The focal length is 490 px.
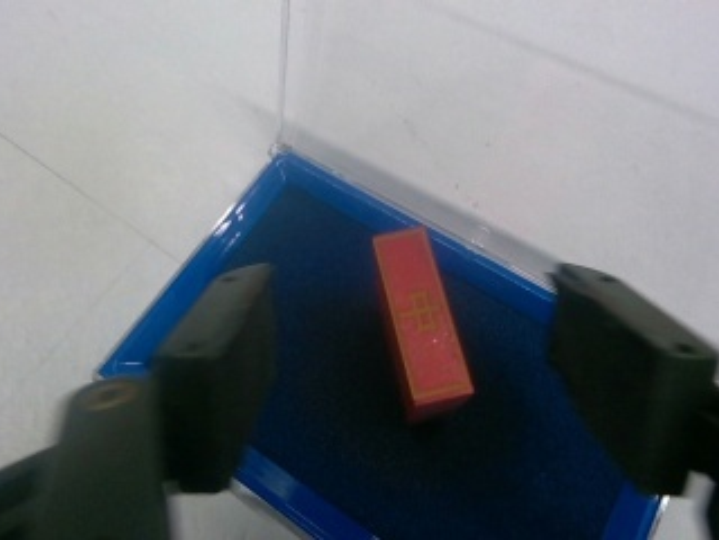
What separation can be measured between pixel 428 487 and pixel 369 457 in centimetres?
1.5

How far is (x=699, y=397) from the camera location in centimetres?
6.4

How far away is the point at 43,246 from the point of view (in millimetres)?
164

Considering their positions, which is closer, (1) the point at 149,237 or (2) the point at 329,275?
(2) the point at 329,275

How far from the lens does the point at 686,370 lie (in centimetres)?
6.2

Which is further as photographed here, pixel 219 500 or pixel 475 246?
pixel 475 246

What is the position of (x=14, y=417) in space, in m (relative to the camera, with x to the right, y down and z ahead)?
(-0.100, 0.043, 0.143)

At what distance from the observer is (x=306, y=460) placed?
0.388 feet

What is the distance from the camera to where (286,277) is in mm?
137

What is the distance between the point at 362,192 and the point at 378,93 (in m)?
0.056

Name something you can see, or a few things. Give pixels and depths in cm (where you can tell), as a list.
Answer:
- clear lid (567, 124)
- red oblong block (421, 325)
- blue-lined box (230, 241): 14.2 cm

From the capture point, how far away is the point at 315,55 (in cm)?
18.9

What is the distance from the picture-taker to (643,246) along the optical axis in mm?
151

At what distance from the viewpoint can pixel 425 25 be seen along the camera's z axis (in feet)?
0.628

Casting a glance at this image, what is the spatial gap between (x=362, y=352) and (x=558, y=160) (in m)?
0.096

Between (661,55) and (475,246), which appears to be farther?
(661,55)

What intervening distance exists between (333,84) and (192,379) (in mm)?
146

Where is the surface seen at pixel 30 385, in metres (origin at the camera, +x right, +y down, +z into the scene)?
(-0.098, 0.034, 0.146)
